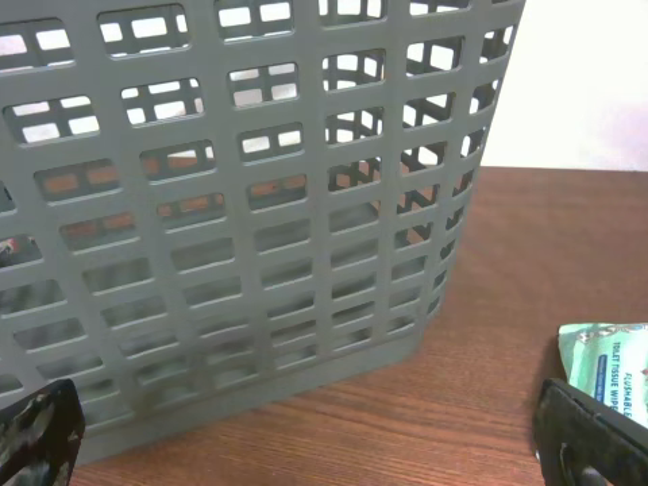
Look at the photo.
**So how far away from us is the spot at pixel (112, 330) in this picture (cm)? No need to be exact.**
Approx. 20cm.

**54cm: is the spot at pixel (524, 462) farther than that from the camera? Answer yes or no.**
No.

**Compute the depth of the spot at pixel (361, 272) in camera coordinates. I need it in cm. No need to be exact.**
Approx. 24cm.

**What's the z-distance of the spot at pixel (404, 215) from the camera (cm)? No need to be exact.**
Approx. 22cm.

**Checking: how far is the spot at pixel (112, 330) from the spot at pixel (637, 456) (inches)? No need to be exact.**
Approx. 8in.

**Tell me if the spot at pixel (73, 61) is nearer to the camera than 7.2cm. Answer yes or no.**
No.

